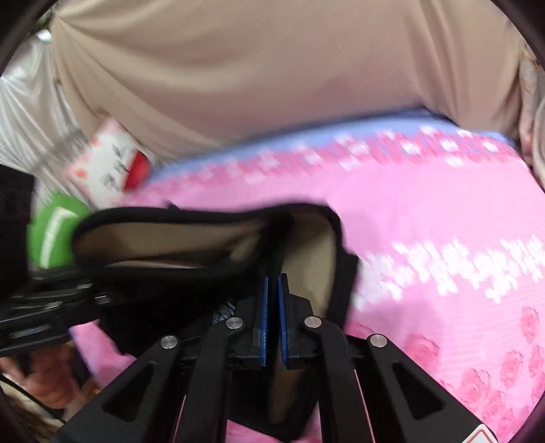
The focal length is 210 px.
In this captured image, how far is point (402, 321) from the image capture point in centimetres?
13.8

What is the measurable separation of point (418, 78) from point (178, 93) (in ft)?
1.81

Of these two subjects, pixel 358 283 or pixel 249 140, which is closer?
pixel 358 283

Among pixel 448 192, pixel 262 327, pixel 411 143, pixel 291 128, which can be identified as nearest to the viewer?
pixel 262 327

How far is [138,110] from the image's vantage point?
1.733 feet

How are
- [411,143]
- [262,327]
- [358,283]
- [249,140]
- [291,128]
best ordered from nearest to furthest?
[262,327] < [358,283] < [411,143] < [291,128] < [249,140]

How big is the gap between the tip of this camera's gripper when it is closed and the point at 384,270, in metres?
0.11

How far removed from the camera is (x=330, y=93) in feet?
1.16

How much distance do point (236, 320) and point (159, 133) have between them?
751mm

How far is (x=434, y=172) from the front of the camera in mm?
243

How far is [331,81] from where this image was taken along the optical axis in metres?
0.33

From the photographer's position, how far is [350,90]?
13.30 inches

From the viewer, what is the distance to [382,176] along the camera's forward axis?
278 millimetres

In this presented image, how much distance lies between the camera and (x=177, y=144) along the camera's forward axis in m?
0.64

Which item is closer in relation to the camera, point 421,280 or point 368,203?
point 421,280

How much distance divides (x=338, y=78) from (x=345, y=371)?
0.44 meters

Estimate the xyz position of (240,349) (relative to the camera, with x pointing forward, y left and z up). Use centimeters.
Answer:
(7.1, 1.3, -4.5)

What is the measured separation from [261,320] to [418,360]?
0.13 metres

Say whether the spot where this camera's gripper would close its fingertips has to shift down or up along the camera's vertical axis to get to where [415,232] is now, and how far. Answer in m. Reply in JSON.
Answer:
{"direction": "up", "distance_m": 0.033}

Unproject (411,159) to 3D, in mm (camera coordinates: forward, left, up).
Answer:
(281, -228, 115)

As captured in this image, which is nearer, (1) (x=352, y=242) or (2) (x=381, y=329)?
(2) (x=381, y=329)

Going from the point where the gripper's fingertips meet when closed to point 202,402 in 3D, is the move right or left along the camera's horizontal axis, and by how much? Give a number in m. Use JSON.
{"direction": "left", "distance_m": 0.021}

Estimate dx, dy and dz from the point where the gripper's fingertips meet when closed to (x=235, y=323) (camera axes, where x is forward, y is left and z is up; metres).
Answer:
(-0.049, 0.017, -0.002)

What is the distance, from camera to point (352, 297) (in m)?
0.17

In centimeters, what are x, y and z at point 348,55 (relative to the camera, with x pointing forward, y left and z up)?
(26.9, -13.7, 31.7)

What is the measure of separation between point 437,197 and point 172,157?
32.94 inches

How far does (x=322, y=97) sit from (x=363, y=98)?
0.09 meters
